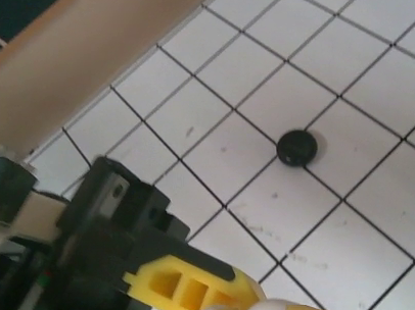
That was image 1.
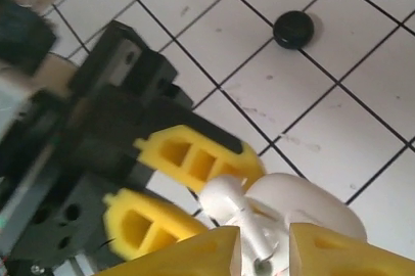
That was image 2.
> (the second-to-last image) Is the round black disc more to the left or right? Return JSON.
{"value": "right"}
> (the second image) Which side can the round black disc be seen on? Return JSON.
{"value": "right"}
